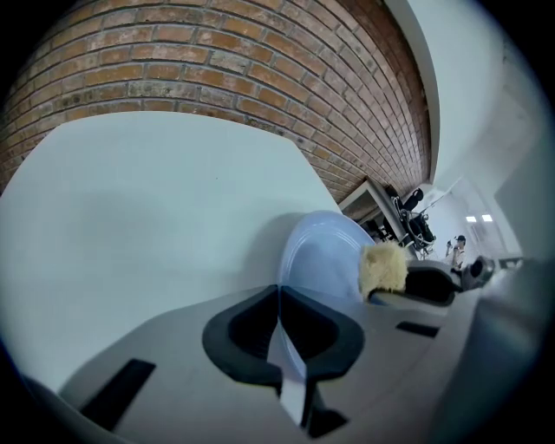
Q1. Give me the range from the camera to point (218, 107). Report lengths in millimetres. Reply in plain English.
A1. Point (218, 107) sits 340 mm from the camera.

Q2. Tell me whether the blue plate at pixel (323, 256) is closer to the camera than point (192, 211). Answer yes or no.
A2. No

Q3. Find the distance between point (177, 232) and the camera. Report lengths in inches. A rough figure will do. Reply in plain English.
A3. Measured from the camera, point (177, 232) is 5 in away.

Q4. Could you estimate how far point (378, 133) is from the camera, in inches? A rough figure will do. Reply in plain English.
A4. Point (378, 133) has a depth from the camera of 23 in.

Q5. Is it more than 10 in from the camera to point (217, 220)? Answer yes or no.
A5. No

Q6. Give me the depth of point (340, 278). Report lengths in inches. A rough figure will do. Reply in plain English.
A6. Point (340, 278) is at a depth of 7 in.

